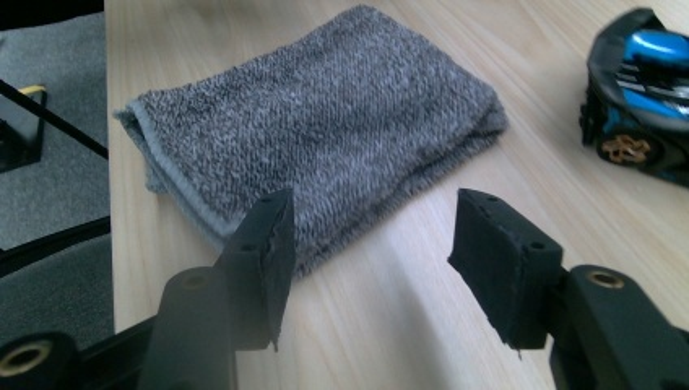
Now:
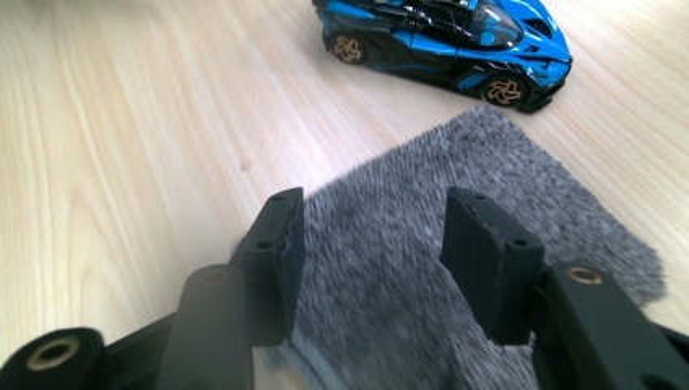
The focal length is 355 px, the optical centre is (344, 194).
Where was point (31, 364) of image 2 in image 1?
on the gripper
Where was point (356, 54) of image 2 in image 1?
[634, 155]
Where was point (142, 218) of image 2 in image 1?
[381, 362]
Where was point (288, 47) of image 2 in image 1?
[523, 131]
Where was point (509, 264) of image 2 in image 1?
on the gripper
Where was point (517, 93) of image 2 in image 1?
out of view
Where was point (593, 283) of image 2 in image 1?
on the gripper
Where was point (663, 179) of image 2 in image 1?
out of view
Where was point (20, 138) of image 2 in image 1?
hidden
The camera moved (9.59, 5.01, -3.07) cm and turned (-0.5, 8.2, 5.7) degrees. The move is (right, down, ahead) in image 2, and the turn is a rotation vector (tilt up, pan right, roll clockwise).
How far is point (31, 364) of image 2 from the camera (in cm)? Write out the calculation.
In image 1: it moves with the camera, so can't triangulate
Estimated depth: about 5.0 cm
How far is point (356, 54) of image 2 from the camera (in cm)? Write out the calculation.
In image 1: (634, 155)
Lens distortion: small
Without the rotation = (634, 155) rotated by (0.5, -8.2, -5.7) degrees = (553, 132)
Disparity in x = 553 - 356 = 197 px
Pixels from centre = 553 - 344 = 209 px
Depth = (focal length * move right - pixels from centre * move ahead) / disparity = (355 * 9.59 - 209 * (-3.07)) / 197 = (3404.45 - (-641.63)) / 197 = 4046.08 / 197 = 20.5 cm
